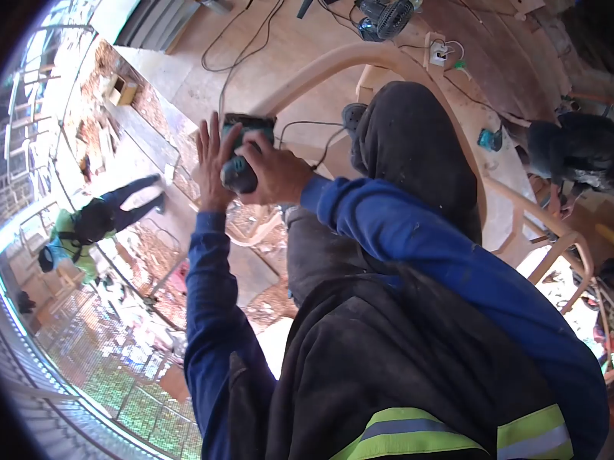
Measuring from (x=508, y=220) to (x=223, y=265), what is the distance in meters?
1.54

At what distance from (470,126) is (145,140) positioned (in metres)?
2.68

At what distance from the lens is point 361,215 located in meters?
0.31

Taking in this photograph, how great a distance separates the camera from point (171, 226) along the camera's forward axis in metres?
2.17

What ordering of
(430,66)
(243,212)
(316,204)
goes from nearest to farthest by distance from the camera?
1. (316,204)
2. (430,66)
3. (243,212)

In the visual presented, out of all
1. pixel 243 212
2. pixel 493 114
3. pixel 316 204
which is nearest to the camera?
pixel 316 204

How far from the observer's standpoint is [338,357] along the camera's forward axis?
205 mm

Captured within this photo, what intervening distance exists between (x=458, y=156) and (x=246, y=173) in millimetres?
310

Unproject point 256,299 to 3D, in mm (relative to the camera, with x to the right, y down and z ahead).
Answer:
(-593, 786, 2588)

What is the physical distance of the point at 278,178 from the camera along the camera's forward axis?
0.36 m

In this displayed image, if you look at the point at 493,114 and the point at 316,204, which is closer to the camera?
the point at 316,204

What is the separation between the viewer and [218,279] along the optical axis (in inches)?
14.17

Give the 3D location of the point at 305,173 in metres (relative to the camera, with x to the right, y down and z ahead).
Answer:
(-0.004, -0.095, 0.385)

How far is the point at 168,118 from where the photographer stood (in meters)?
1.75

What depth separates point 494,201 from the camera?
1096mm

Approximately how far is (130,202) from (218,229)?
2.65m

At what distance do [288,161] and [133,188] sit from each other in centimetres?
242.6

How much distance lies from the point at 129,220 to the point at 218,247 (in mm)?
2112

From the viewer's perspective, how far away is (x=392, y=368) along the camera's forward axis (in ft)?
0.53

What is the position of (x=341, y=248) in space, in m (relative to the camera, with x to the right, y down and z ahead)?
(0.071, 0.039, 0.478)

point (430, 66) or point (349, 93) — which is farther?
point (349, 93)

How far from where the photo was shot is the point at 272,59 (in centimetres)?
87.6
